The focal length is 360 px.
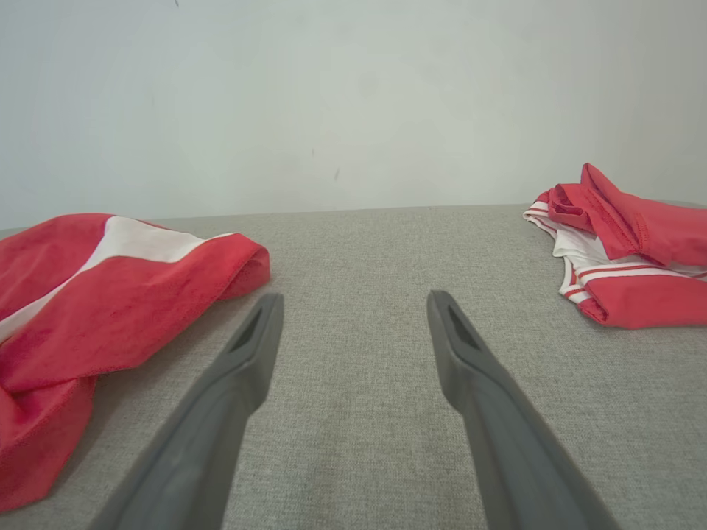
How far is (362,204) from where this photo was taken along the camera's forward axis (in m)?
0.608

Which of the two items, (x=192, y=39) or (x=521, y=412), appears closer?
(x=521, y=412)

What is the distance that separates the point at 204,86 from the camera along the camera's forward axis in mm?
560

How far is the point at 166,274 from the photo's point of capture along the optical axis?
0.222 m

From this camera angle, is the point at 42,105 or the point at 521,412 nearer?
the point at 521,412

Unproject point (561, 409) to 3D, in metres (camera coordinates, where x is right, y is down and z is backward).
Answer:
(0.107, 0.074, -0.174)

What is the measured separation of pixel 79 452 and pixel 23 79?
0.677 metres

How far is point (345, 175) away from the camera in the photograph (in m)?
0.591

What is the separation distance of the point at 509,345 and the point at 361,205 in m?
0.431

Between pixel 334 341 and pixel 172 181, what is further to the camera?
pixel 172 181

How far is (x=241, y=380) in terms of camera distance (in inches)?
3.18

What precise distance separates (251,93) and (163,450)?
1.909ft

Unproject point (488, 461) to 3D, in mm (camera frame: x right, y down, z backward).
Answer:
(25, 36, -62)

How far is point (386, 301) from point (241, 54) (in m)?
0.462

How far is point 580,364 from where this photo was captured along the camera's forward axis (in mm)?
195

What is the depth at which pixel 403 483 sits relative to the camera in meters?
0.153

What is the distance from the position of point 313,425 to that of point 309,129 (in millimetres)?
484

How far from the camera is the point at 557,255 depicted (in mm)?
290

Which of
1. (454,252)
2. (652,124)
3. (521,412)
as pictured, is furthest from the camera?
(652,124)

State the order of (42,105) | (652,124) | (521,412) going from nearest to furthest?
(521,412), (652,124), (42,105)

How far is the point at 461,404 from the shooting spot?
7.9 cm

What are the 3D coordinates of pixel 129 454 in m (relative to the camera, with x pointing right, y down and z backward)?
(-0.114, 0.097, -0.178)

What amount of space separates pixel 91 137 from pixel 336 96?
41.3cm
